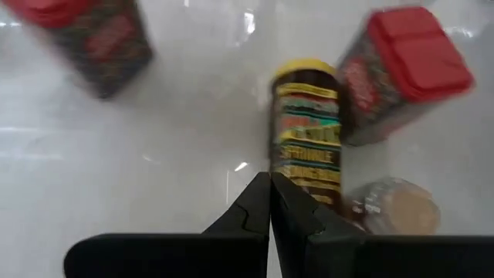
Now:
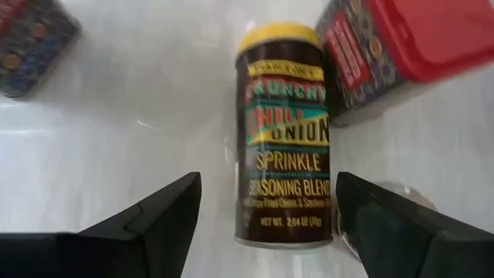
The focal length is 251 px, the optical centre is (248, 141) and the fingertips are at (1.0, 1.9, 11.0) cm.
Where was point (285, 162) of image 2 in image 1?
[304, 154]
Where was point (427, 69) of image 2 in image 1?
[421, 92]
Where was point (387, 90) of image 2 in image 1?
[392, 108]
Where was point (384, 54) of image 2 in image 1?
[389, 83]
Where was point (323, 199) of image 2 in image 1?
[334, 185]
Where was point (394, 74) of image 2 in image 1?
[397, 96]
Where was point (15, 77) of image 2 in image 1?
[109, 82]
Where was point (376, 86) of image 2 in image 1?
[383, 106]
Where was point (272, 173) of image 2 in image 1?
[293, 161]
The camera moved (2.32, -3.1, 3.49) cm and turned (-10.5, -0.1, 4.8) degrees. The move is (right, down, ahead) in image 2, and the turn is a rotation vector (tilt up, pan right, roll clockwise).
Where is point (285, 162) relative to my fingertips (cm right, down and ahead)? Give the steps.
In image 1: (304, 154)
Lens distortion: small
Without the rotation = (304, 154) rotated by (10.5, 0.1, -4.8) degrees = (304, 103)
Shift in y = 103 − 162 = -59 px
Pixels from centre = 103 − 141 = -38 px
Depth = (focal length × move down − pixels from centre × move ahead) / shift = (251 × (-3.1) − (-38) × 3.49) / (-59) = (-778.1 − (-132.62)) / (-59) = -645.48 / (-59) = 10.9 cm
Right of the camera = (x − centre x) × depth / focal length = (285 − 248) × 10.9 / 251 = 1.6 cm
Down from the camera = (y − centre y) × depth / focal length = (162 − 141) × 10.9 / 251 = 0.9 cm
From the fingertips = (right, down, depth) − fingertips = (1.6, 0.9, 10.9) − (1.0, 1.9, 11.0) = (0.6, -1.0, -0.1) cm
Between the fingers? yes
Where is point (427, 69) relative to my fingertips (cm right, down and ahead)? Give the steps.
In image 1: (421, 92)
Lens distortion: small
Without the rotation = (421, 92) rotated by (10.5, 0.1, -4.8) degrees = (425, 26)
Shift in y = 26 − 69 = -43 px
Pixels from centre = 26 − 141 = -115 px
Depth = (focal length × move down − pixels from centre × move ahead) / shift = (251 × (-3.1) − (-115) × 3.49) / (-43) = (-778.1 − (-401.35)) / (-43) = -376.75 / (-43) = 8.8 cm
Right of the camera = (x − centre x) × depth / focal length = (427 − 248) × 8.8 / 251 = 6.3 cm
Down from the camera = (y − centre y) × depth / focal length = (69 − 141) × 8.8 / 251 = -2.5 cm
From the fingertips = (right, down, depth) − fingertips = (6.3, -2.5, 8.8) − (1.0, 1.9, 11.0) = (5.3, -4.4, -2.2) cm
Between the fingers? no
